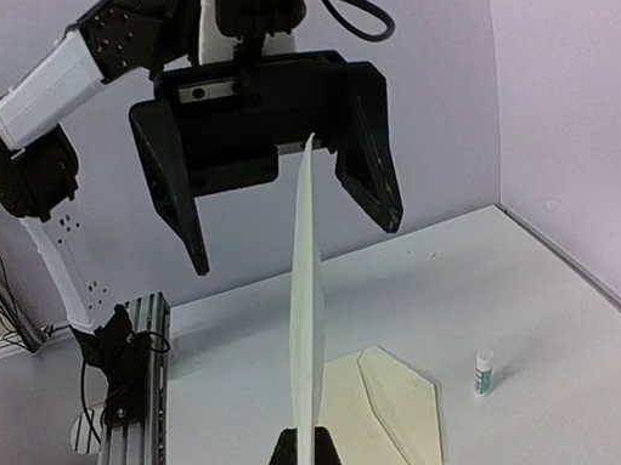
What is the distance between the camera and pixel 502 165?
0.819m

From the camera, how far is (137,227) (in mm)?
715

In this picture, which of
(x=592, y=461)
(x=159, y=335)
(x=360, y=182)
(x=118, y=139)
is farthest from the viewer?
(x=159, y=335)

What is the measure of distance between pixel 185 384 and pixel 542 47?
798mm

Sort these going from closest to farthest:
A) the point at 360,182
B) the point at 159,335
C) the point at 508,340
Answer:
the point at 360,182 → the point at 508,340 → the point at 159,335

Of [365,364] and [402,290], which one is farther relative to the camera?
[402,290]

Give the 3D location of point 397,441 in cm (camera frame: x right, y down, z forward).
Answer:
(10.7, 25.6, 46.1)

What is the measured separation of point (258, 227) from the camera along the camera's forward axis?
2.492 ft

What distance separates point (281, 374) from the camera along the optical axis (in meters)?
0.595

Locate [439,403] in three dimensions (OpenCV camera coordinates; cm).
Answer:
(16.6, 22.1, 49.2)

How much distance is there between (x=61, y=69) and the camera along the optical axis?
285mm

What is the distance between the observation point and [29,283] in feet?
2.318

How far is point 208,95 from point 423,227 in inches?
28.18

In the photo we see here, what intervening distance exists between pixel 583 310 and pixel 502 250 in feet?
0.667

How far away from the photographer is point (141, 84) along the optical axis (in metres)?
0.603

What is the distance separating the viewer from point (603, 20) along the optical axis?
0.426 meters

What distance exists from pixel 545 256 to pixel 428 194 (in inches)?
10.41

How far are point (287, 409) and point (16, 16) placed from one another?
0.731m

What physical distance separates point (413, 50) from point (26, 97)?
0.604 meters

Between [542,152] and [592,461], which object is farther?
[542,152]

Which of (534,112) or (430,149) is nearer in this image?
(534,112)

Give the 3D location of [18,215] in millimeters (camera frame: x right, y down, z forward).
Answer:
(-331, -19, 395)

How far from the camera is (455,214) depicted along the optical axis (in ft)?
2.829
